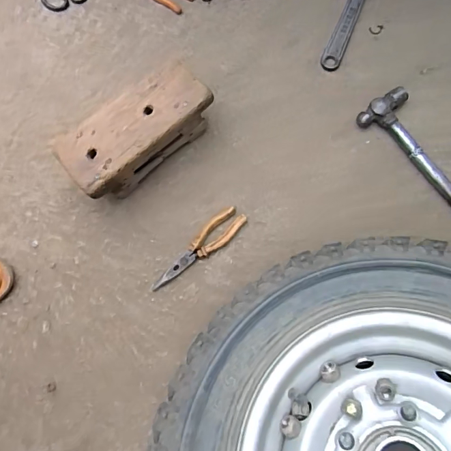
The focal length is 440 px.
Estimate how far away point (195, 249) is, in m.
0.754
